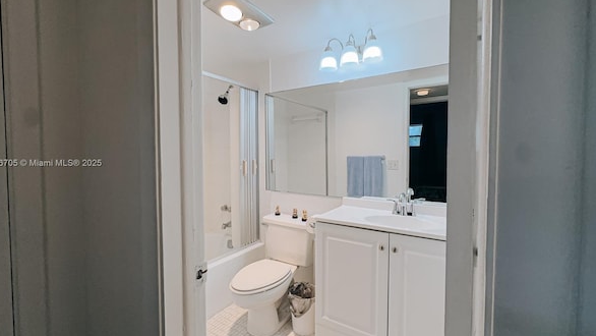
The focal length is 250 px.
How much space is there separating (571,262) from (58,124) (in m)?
1.10

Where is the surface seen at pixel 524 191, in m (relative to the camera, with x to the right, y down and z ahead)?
(0.34, 0.04, 0.38)

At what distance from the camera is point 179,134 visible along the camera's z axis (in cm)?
71

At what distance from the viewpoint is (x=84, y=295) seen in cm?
73

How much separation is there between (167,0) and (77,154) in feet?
1.62

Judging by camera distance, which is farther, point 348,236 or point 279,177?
point 279,177

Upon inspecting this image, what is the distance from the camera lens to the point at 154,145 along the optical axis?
663 millimetres

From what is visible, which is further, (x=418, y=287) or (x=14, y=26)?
(x=418, y=287)

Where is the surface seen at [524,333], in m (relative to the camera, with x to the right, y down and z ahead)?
(0.34, 0.25, 0.39)

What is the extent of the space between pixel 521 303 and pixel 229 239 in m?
2.38

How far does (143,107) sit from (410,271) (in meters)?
1.44

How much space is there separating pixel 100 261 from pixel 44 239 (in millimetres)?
144

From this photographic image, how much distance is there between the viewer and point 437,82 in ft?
5.49

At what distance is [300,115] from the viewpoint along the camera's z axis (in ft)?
7.47

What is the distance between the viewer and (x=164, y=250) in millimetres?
681

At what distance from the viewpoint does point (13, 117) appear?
1.94 feet

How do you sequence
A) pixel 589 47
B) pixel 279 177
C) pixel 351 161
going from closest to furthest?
1. pixel 589 47
2. pixel 351 161
3. pixel 279 177

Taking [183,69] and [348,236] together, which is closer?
[183,69]

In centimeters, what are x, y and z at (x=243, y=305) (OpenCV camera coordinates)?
(-36, 90, 166)

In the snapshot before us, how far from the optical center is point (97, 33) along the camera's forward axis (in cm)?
70

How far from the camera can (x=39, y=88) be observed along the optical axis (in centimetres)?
63

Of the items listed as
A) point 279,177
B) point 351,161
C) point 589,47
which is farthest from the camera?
point 279,177

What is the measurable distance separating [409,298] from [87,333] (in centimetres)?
140
